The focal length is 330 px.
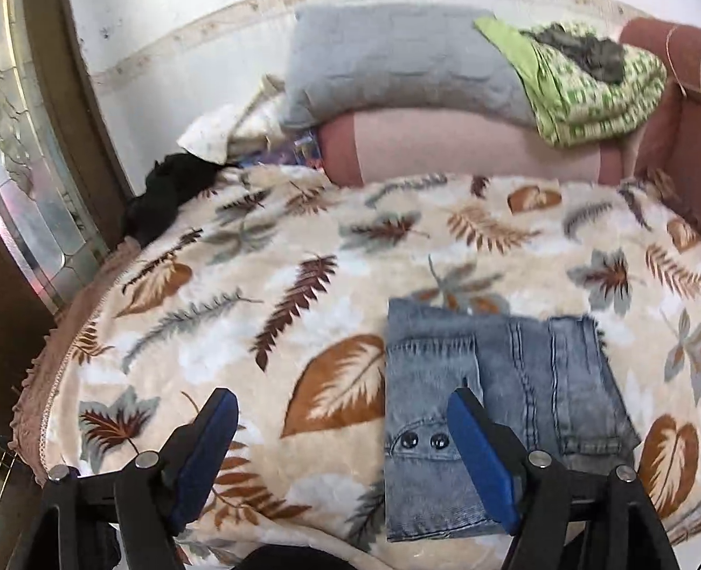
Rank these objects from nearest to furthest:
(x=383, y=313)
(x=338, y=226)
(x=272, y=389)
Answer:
(x=272, y=389) → (x=383, y=313) → (x=338, y=226)

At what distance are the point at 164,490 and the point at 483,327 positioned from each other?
0.292 meters

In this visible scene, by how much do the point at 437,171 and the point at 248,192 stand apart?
44.6cm

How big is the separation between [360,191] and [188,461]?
702 mm

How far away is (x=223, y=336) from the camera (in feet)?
1.331

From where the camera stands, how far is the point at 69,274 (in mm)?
833

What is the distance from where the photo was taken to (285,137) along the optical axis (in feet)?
2.457

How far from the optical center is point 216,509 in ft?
0.750

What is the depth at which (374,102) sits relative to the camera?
0.686 meters

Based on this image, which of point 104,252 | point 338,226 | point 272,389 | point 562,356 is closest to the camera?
point 562,356

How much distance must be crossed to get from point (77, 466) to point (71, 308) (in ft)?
1.227

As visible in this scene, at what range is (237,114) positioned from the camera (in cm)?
74.3

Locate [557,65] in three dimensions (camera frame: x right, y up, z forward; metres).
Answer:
(0.452, 0.487, 0.497)

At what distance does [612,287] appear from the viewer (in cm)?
37.7

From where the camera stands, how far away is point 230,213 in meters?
0.683

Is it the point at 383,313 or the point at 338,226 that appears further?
the point at 338,226

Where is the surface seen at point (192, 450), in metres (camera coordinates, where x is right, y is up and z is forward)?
(-0.042, -0.043, 0.072)

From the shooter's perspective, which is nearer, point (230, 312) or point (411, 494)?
point (411, 494)

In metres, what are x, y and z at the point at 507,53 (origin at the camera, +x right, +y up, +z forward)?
(0.361, 0.535, 0.557)

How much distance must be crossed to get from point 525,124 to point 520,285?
0.458 m

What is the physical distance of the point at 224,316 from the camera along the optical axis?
0.437m

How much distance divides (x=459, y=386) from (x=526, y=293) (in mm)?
220

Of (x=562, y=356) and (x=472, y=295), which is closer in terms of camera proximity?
(x=562, y=356)
